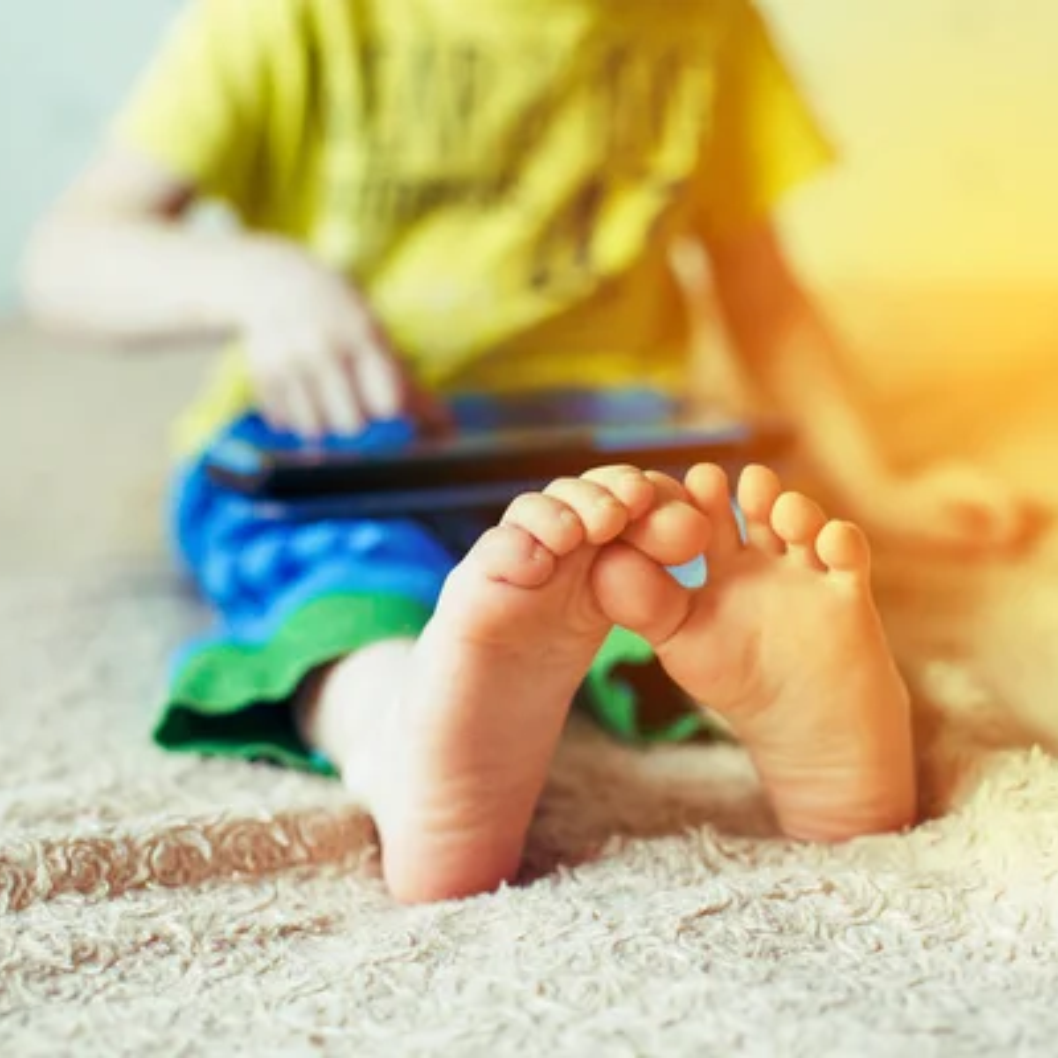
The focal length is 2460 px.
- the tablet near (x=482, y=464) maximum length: 9.4 in
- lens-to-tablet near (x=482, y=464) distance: 40.9 in
